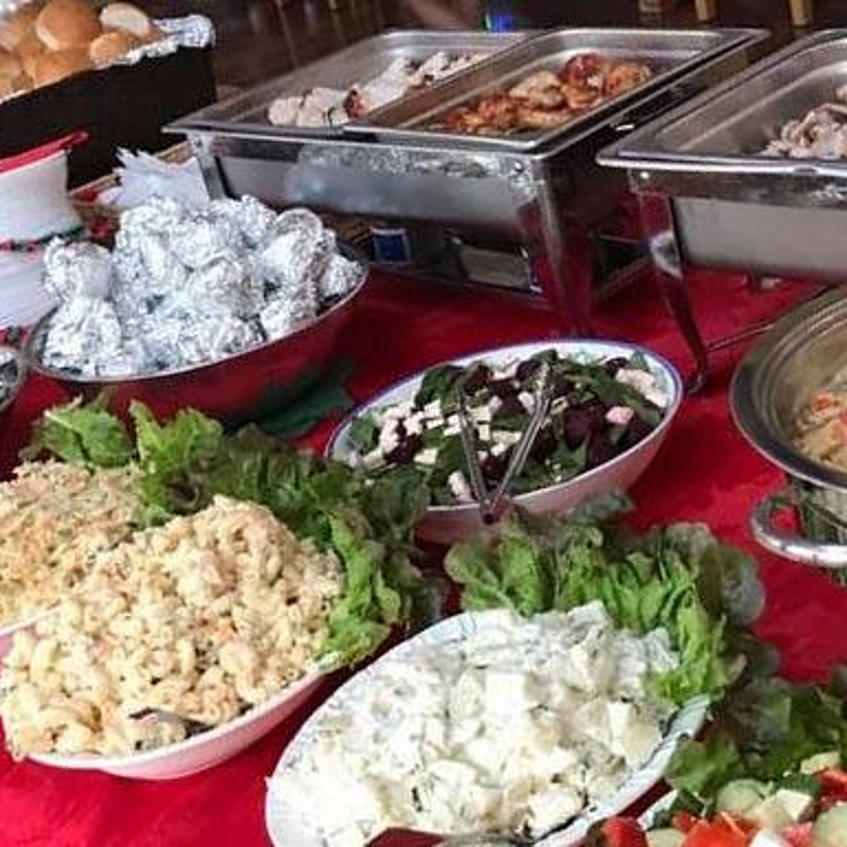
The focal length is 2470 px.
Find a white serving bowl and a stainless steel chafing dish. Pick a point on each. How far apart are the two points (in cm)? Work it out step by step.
White serving bowl: at (542, 498), depth ~ 190.2 cm
Stainless steel chafing dish: at (482, 170), depth ~ 223.5 cm
Gap across the image ~ 29.2 cm
Depth gap = 223.5 - 190.2 = 33.3 cm
Straight-line distance = sqrt(gap across the image**2 + depth gap**2) = sqrt(29.2**2 + 33.3**2) = 44.3 cm
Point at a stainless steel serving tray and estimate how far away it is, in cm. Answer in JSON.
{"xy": [817, 82], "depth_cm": 229.5}
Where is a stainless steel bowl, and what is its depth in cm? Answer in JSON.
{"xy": [221, 379], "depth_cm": 222.0}
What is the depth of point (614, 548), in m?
1.758
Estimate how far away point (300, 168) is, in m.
2.471
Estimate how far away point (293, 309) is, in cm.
224.8
